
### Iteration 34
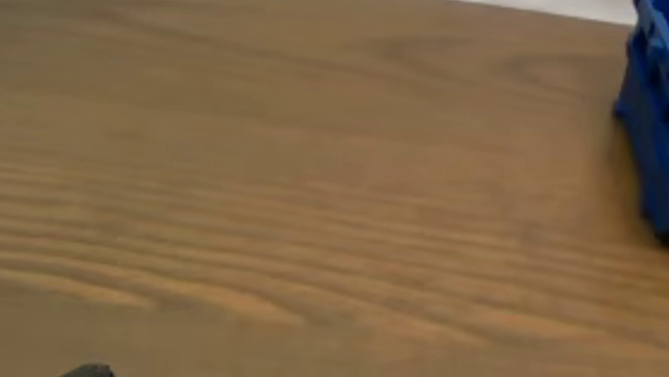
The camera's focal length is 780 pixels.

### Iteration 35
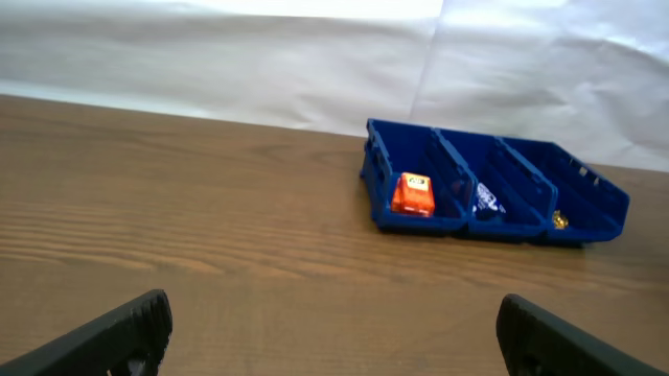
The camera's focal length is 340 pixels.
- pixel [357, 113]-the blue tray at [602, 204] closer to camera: The blue tray at [602, 204].
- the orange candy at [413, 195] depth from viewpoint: 15.3 inches.
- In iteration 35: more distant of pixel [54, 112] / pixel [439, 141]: Pixel [54, 112].
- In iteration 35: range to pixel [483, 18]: 19.9 inches.
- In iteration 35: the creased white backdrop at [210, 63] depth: 20.9 inches.
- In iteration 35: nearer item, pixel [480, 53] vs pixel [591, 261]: Pixel [591, 261].
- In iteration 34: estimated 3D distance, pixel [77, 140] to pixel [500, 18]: 12.6 inches.
